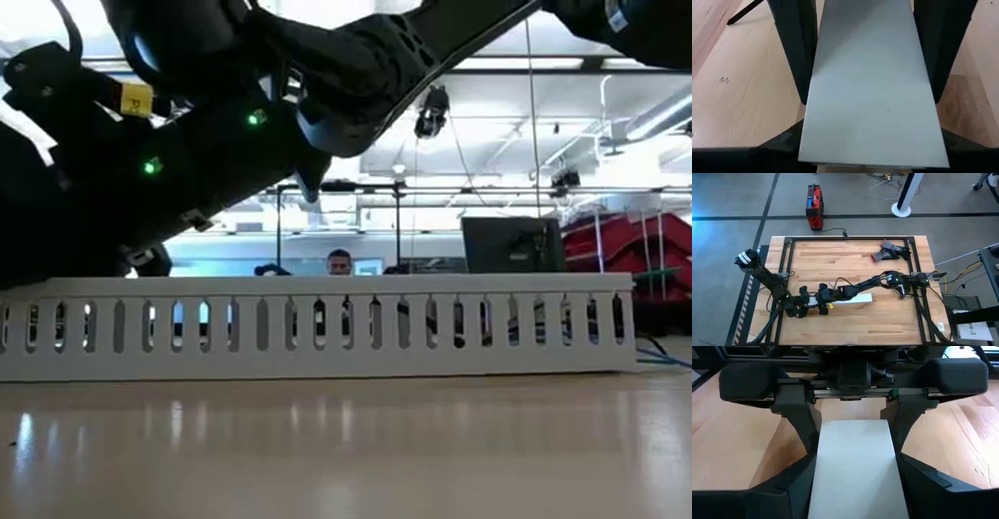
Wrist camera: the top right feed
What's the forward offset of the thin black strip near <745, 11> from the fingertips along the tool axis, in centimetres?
approx. 6.8 centimetres
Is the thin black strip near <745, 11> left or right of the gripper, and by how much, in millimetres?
109 millimetres to the left
